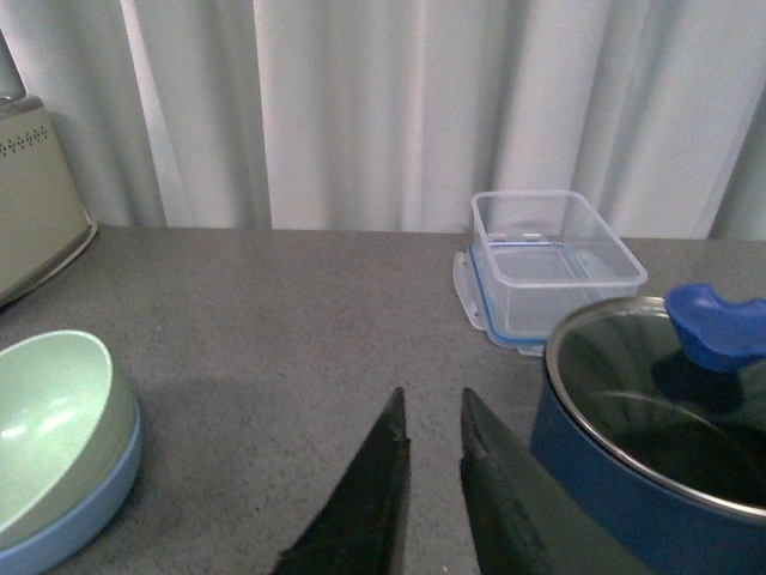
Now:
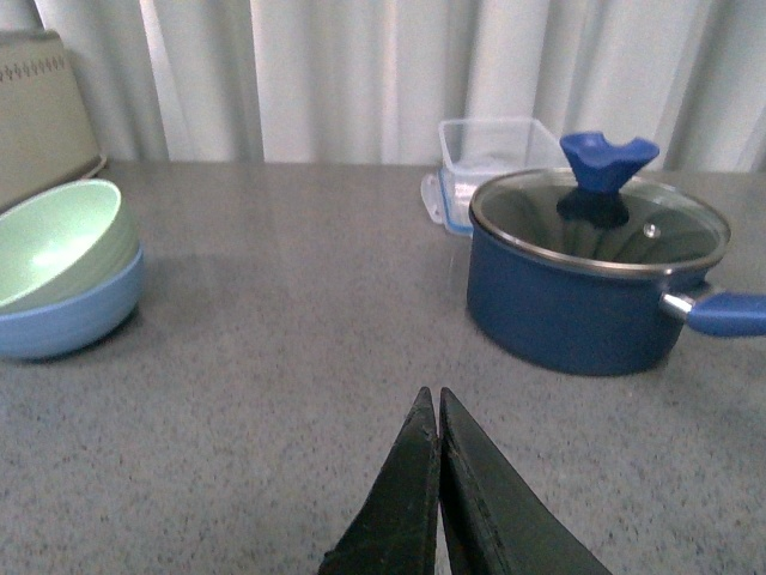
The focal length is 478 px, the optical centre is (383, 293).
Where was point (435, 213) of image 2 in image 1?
[474, 315]
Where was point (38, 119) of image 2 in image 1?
[18, 201]
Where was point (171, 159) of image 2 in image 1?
[168, 224]
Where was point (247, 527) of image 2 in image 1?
out of view
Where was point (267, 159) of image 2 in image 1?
[275, 226]
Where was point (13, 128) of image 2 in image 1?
out of view
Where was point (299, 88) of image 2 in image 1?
[312, 152]
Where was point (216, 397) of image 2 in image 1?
out of view
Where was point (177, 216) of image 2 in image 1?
[178, 313]
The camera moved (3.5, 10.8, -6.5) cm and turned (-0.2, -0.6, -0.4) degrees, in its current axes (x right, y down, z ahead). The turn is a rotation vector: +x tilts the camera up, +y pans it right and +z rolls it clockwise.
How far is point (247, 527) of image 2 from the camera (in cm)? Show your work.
In image 1: out of view, so can't triangulate
Depth by eye ≈ 22.8 cm
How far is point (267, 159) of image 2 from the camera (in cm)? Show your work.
In image 1: (275, 226)
Lens distortion: small
Without the rotation = (275, 226) rotated by (0.2, 0.6, 0.4) degrees = (281, 224)
Disparity in y = 224 − 159 = 65 px
Pixels from centre = 224 − 293 = -69 px
Depth = (focal length × move down − pixels from centre × move ahead) / disparity = (478 × 10.8 − (-69) × (-6.5)) / 65 = (5162.4 − 448.5) / 65 = 4713.9 / 65 = 72.5 cm
